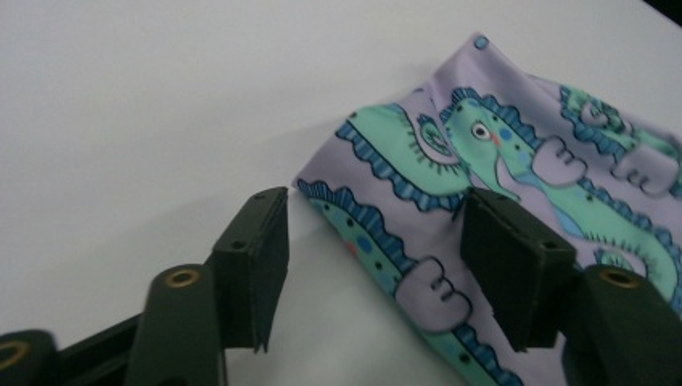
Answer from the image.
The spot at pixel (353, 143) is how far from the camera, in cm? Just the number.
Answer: 10.5
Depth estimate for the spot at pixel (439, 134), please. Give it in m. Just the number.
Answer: 0.125
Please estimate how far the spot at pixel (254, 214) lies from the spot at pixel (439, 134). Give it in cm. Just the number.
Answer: 7.4
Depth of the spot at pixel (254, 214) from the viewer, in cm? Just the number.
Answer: 8.3
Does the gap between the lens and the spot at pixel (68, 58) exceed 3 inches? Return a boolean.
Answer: True
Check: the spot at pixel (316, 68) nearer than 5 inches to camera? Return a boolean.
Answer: False
